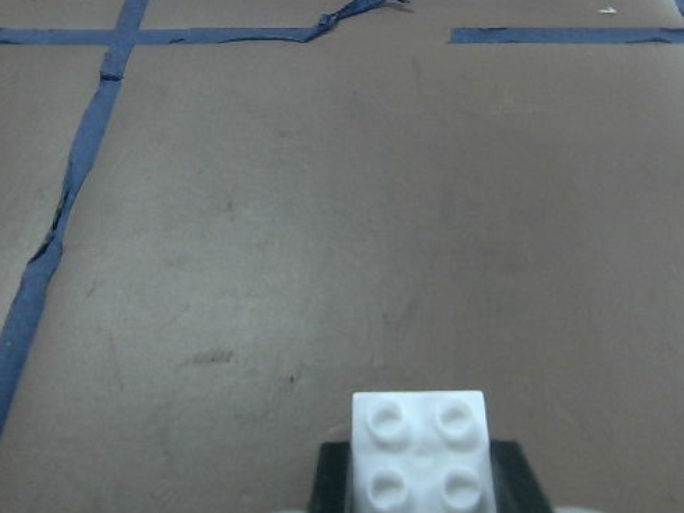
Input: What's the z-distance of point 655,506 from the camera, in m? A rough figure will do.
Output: 0.16 m.
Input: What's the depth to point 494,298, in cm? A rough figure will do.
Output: 19 cm.
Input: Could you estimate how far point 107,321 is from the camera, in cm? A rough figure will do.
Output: 19 cm.
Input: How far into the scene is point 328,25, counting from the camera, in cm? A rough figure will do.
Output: 27 cm.
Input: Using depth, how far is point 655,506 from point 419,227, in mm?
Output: 103 mm.
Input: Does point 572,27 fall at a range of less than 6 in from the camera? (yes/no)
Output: No.
